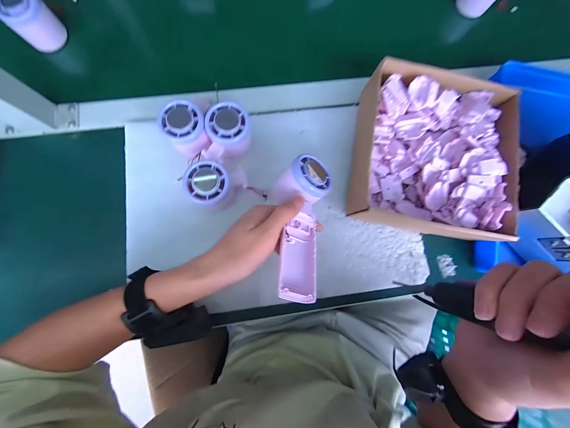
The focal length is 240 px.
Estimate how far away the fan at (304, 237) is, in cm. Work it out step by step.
Opposite edges: (307, 154), (287, 301)
Physical size ~ 16.4 cm
Apparent size = sqrt((307 - 287)**2 + (301 - 154)**2) = 148 px
Depth = focal length * physical size / apparent size = 240 * 16.4 / 148 = 26.6 cm
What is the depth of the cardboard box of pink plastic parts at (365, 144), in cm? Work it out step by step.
Opposite edges: (432, 65), (432, 235)
Physical size ~ 23.1 cm
Apparent size = 235 - 65 = 170 px
Depth = focal length * physical size / apparent size = 240 * 23.1 / 170 = 32.6 cm
